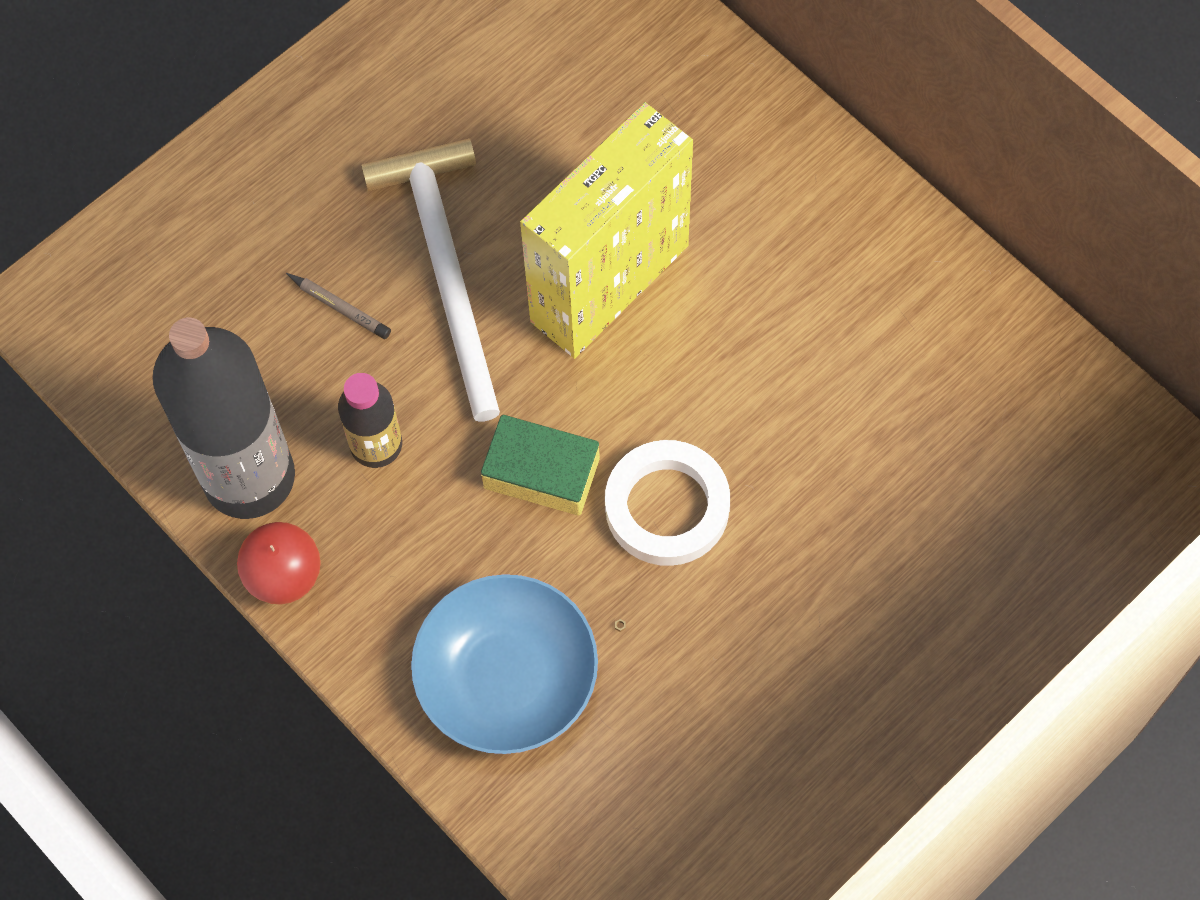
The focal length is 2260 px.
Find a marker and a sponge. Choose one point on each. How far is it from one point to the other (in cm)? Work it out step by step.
Marker: pixel (342, 306), depth: about 217.7 cm
Sponge: pixel (540, 464), depth: about 208.1 cm
Difference in the image plane: about 24.6 cm
Depth difference = 217.7 - 208.1 = 9.6 cm
Distance = sqrt(difference in the image plane^2 + depth difference^2) = sqrt(24.6^2 + 9.6^2) = 26.4 cm
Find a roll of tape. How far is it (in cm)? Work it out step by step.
Position in the image: (676, 461)
Opposite edges: (667, 440), (667, 565)
Span in the image = 565 - 440 = 125 px
Actual span: about 12.0 cm
Depth = focal length * actual span / span in the image = 2260 * 12.0 / 125 = 217.0 cm
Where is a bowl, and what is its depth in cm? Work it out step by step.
Position in the image: (504, 664)
Opposite edges: (440, 729), (569, 599)
Span in the image = sqrt((569 - 440)^2 + (729 - 599)^2) = 183 px
Actual span: about 16.4 cm
Depth = focal length * actual span / span in the image = 2260 * 16.4 / 183 = 202.5 cm
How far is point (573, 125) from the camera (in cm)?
226.3
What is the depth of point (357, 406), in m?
2.017
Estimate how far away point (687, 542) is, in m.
2.068
